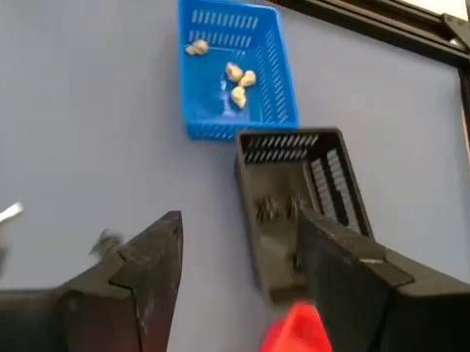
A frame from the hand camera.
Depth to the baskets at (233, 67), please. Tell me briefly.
The baskets at (233, 67) is at a depth of 378 mm.
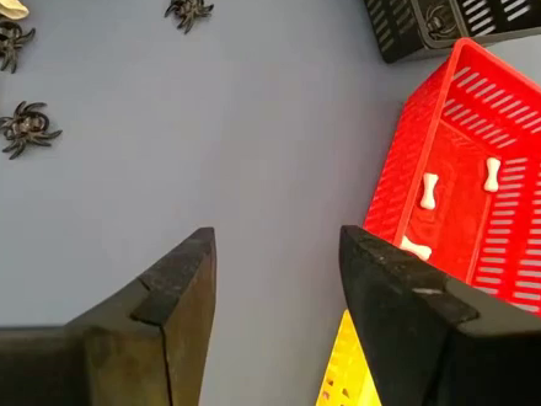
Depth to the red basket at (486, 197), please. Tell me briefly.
The red basket at (486, 197) is at a depth of 285 mm.
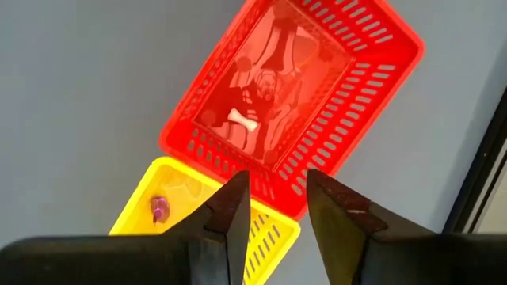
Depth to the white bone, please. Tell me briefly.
The white bone is at a depth of 210 mm.
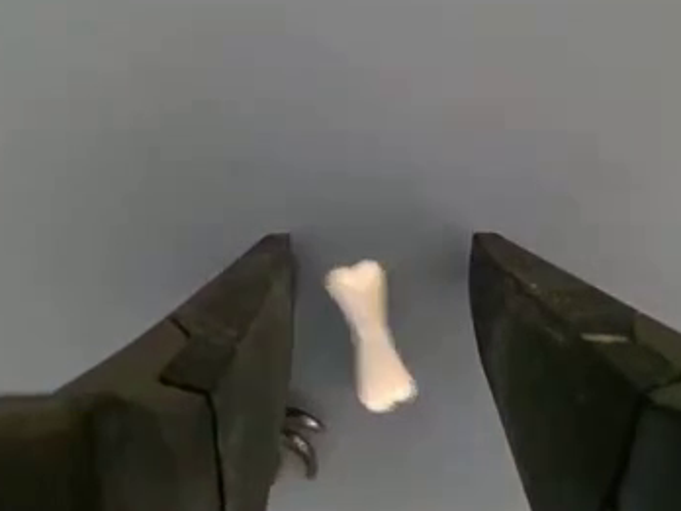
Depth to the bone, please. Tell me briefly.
The bone is at a depth of 108 mm.
